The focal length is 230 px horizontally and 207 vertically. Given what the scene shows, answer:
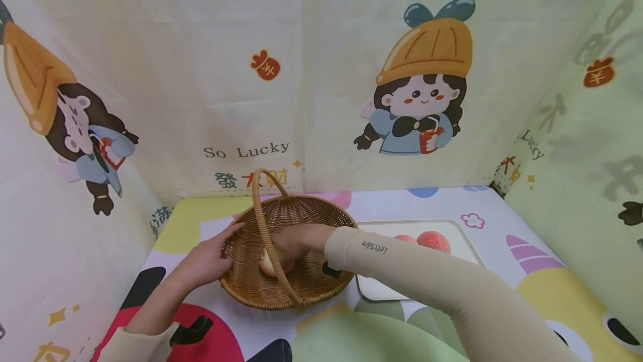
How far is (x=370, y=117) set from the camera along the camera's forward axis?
0.578 meters

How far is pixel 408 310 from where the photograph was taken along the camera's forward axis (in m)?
0.472

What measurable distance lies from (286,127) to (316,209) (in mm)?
235

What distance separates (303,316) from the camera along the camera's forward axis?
1.489ft

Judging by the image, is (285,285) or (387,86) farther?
(387,86)

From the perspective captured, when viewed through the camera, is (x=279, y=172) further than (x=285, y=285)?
Yes

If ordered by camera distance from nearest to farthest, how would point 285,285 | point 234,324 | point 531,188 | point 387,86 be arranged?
1. point 285,285
2. point 234,324
3. point 387,86
4. point 531,188

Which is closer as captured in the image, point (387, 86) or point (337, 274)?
point (337, 274)

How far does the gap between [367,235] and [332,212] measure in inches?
8.63

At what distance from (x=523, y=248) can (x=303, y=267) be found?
551 millimetres

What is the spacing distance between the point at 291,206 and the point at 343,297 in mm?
250

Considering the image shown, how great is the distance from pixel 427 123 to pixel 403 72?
0.158 metres

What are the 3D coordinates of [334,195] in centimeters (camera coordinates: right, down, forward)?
(3.7, 5.2, 73.3)

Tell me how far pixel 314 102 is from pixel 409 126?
0.828 feet

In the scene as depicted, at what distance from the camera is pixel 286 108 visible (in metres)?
0.541

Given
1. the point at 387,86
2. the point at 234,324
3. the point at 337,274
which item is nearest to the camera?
the point at 337,274

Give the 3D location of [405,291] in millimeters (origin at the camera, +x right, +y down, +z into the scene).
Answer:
(104, 154, 290)

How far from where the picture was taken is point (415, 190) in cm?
73.9

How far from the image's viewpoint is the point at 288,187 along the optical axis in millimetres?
709

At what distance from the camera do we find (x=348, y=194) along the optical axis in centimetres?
72.8

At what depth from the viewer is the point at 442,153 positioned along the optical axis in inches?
26.30

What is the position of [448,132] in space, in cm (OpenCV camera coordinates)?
(33.6, -14.4, 61.8)

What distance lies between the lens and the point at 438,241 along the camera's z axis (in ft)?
1.695
